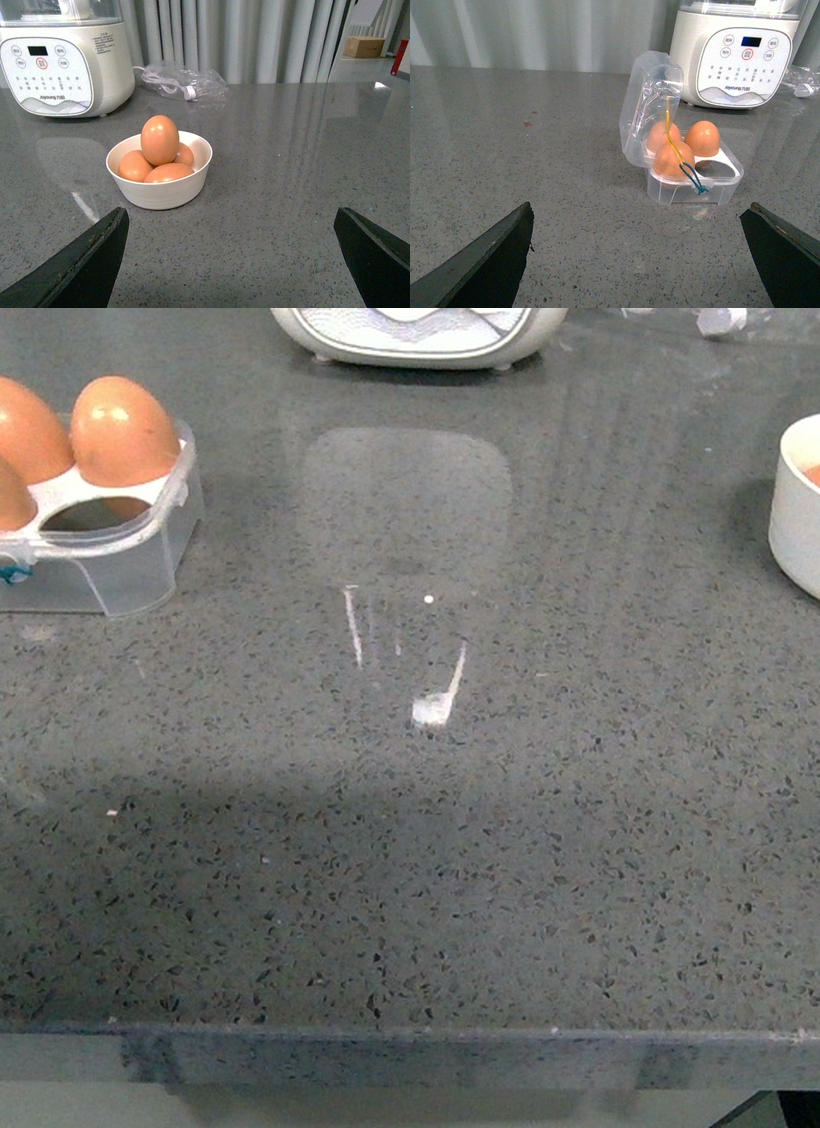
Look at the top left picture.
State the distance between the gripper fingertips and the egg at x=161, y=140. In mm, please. 183
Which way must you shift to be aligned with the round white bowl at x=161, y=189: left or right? left
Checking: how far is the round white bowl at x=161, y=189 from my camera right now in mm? 247
